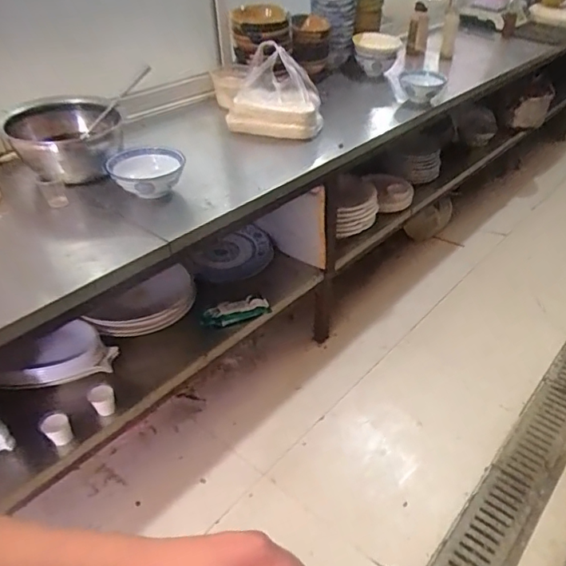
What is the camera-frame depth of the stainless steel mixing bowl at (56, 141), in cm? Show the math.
Edges: (5, 137), (123, 137)
Actual span across the view ≈ 29.3 cm
Span in pixels = 123 − 5 = 118 px
Focal length ≈ 490 px
Depth = focal length × actual span / span in pixels = 490 × 29.3 / 118 = 121.7 cm
